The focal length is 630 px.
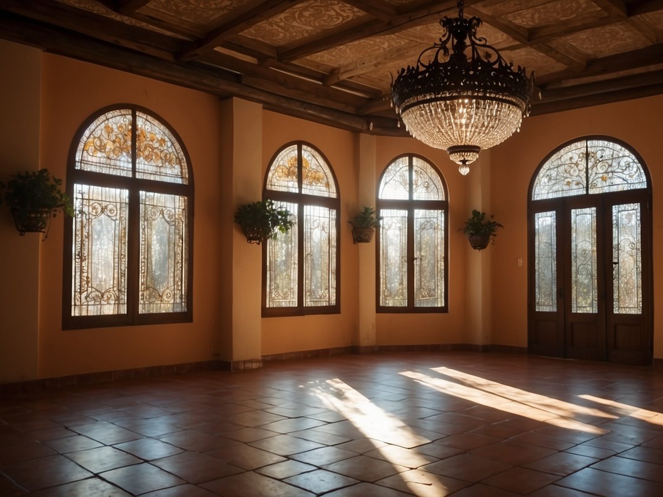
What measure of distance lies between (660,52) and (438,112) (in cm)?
381

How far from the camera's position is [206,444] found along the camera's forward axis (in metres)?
4.10

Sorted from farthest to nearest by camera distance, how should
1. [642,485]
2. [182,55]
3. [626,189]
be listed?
[626,189] > [182,55] > [642,485]

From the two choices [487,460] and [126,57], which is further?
[126,57]

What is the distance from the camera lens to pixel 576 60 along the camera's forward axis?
7.25 m

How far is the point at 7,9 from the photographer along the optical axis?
5.53 meters

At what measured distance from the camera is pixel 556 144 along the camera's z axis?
28.3 feet

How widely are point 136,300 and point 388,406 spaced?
3069 mm

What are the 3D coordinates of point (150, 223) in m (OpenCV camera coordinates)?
(-2.00, -0.28, 6.97)

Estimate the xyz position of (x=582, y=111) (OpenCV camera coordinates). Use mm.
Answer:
(3335, -1822, 8374)

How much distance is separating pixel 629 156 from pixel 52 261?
686 cm

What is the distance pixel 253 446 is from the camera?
13.3ft

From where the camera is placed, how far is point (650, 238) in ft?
25.4

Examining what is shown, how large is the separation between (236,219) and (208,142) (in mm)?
1011

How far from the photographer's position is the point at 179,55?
6770mm

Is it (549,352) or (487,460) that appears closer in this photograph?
(487,460)

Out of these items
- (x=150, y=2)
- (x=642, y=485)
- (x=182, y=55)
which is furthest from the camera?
(x=182, y=55)

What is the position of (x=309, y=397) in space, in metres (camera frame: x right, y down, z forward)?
(-0.20, 1.35, 5.71)

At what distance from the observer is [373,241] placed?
9275mm

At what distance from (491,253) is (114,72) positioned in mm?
5672

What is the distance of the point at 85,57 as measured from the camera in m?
6.28

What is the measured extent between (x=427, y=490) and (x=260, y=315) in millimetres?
4782

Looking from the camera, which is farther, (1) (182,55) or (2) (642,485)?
(1) (182,55)
